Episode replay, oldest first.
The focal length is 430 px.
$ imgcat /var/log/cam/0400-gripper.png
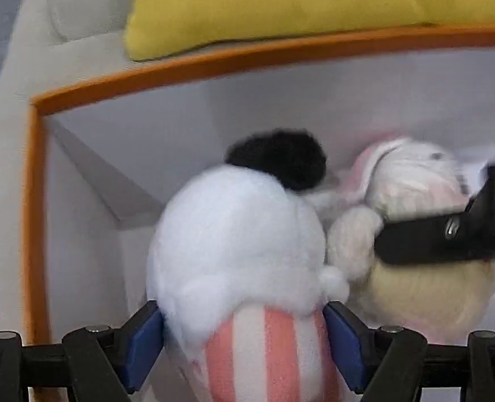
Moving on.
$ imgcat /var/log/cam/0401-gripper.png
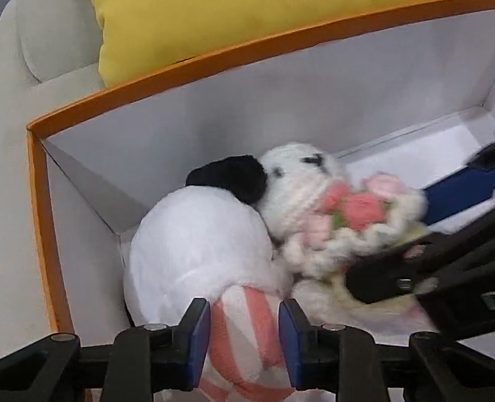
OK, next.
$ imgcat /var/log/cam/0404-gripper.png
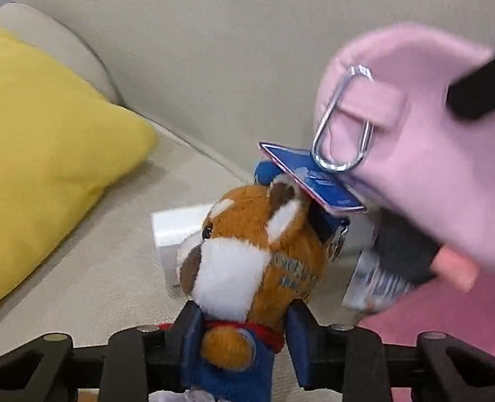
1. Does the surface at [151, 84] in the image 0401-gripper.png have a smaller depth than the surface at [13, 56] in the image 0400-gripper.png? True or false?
True.
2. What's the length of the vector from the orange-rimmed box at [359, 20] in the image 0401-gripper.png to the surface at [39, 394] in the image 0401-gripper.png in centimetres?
Roughly 20.9 centimetres.
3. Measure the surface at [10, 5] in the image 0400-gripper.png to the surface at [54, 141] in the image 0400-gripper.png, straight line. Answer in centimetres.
Roughly 132.1 centimetres.
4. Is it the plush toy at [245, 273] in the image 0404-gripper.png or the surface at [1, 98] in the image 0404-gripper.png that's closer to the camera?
The plush toy at [245, 273] in the image 0404-gripper.png.
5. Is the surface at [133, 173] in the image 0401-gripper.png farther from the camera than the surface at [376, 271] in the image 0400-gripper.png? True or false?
True.
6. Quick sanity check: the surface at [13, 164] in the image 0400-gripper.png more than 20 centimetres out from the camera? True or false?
True.
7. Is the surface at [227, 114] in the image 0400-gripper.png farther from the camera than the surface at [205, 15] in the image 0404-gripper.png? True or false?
False.
